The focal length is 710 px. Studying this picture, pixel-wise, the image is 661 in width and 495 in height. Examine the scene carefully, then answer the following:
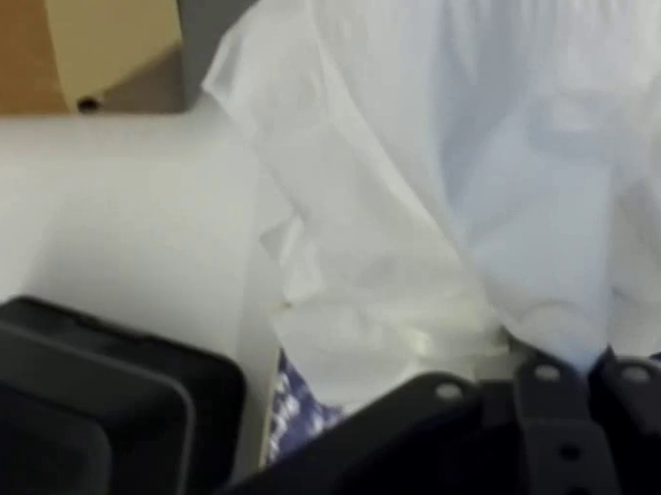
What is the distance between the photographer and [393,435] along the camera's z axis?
0.107m

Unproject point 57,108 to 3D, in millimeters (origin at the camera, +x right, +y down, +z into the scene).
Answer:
(-78, -40, 220)

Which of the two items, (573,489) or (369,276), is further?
(369,276)

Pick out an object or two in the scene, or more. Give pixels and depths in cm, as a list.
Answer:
- napkin (559, 136): 13.5 cm

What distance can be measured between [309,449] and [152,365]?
0.174 meters

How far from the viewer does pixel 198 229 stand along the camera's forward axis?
0.282 m

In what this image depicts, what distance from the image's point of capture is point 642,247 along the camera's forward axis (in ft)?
0.451

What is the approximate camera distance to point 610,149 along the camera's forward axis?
0.135 meters

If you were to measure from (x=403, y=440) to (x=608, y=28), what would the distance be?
0.296 ft

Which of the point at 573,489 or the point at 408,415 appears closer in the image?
the point at 573,489

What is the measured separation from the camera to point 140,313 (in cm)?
29.9

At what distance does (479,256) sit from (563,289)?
1.7 centimetres

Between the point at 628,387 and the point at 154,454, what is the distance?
0.173m

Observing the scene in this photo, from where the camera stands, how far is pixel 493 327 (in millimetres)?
140

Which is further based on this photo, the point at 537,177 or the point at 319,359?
the point at 319,359

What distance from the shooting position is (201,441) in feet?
0.868

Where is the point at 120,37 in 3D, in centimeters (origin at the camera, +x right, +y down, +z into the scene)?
(-6.0, -6.1, 21.8)

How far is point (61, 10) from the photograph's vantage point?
0.696 feet
